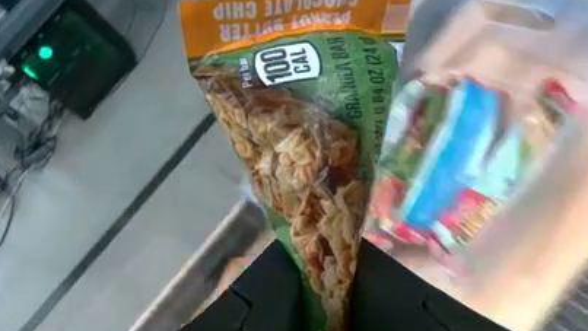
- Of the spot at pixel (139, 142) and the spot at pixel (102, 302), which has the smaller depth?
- The spot at pixel (102, 302).
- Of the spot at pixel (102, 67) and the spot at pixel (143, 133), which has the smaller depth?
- The spot at pixel (143, 133).
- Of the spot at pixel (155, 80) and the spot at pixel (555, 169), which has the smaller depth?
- The spot at pixel (555, 169).
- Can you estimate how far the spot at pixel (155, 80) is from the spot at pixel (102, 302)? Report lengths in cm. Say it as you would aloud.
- One hundred eighteen centimetres.
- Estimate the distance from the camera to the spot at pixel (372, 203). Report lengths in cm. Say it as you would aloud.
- Thirty-two centimetres.
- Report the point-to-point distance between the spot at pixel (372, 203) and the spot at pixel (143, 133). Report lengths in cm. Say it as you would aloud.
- Two hundred eight centimetres.
